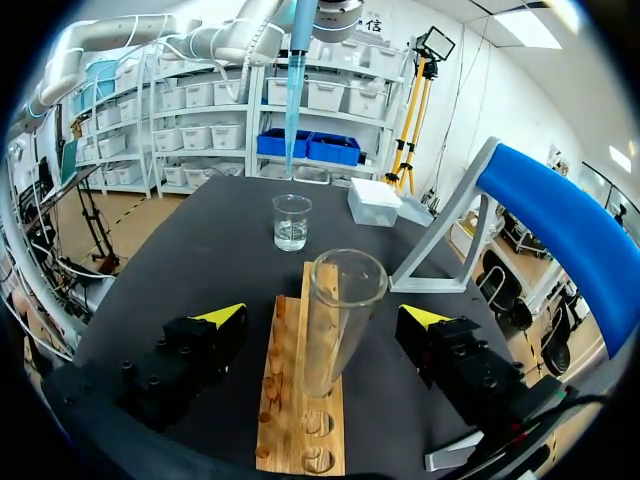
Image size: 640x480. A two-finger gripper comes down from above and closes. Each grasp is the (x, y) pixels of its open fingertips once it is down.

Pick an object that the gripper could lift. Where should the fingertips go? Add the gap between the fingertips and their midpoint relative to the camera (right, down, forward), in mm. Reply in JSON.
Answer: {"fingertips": [[266, 216], [315, 220]], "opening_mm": 86, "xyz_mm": [-57, -26, 358]}

